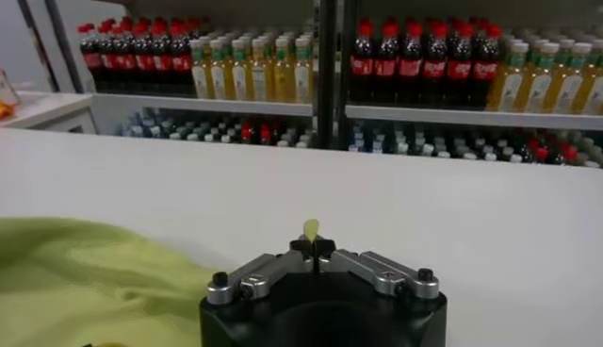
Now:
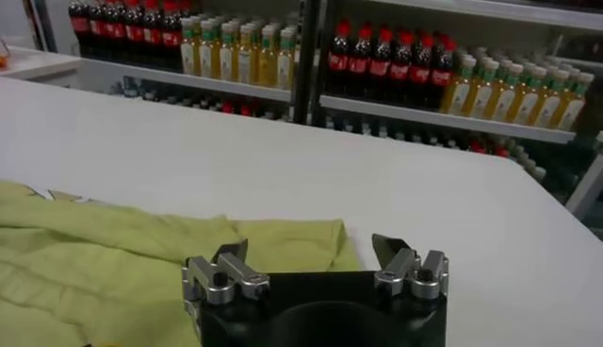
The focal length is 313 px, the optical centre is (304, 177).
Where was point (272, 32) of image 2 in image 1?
[287, 42]
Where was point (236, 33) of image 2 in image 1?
[248, 48]
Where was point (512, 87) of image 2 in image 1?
[577, 71]
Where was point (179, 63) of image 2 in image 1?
[192, 88]
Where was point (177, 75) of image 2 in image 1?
[191, 101]
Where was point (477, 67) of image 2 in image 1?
[529, 52]
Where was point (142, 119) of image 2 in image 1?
[141, 162]
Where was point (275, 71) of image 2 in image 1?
[293, 84]
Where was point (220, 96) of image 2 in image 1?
[238, 116]
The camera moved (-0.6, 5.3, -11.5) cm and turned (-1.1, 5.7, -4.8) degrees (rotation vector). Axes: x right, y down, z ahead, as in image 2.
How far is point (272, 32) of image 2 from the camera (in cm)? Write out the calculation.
Same point in image 1: (287, 42)
Lens distortion: small
With the camera's turn undone = (287, 42) rotated by (1.1, -5.7, 4.8) degrees = (267, 31)
Parallax in x = 267 - 272 = -5 px, too small to triangulate
Depth: about 109.0 cm
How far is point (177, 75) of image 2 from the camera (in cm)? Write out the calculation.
Same point in image 1: (191, 101)
Lens distortion: small
With the camera's turn undone = (191, 101) rotated by (1.1, -5.7, 4.8) degrees = (161, 80)
Parallax in x = 161 - 177 = -16 px
Pixels from centre = 161 - 304 = -143 px
Depth = (focal length * move right - pixels from centre * move ahead) / parallax = (313 * (-0.6) - (-143) * (-11.5)) / (-16) = (-187.8 - 1644.5) / (-16) = -1832.3 / (-16) = 114.5 cm
